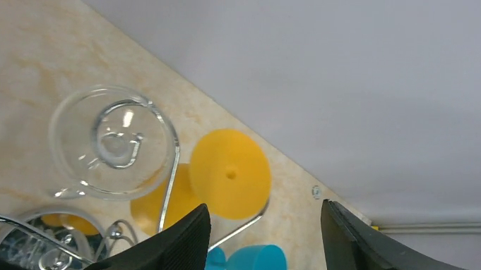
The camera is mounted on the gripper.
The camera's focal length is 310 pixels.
Looking at this photo, what's the depth of the blue cup located at x=257, y=260? In inches, please. Just the number.
=> 19.0
Where does the blue cup located at x=257, y=260 sit, left or right, with respect to the gripper?
=> left
